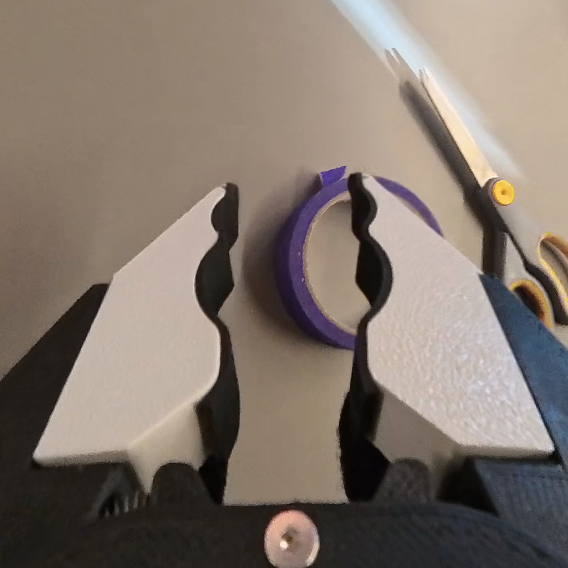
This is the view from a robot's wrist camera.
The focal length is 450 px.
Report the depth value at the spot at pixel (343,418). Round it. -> 10 inches
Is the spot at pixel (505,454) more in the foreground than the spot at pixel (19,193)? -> yes
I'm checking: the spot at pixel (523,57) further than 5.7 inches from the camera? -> yes
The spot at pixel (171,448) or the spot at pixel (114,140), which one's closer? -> the spot at pixel (171,448)
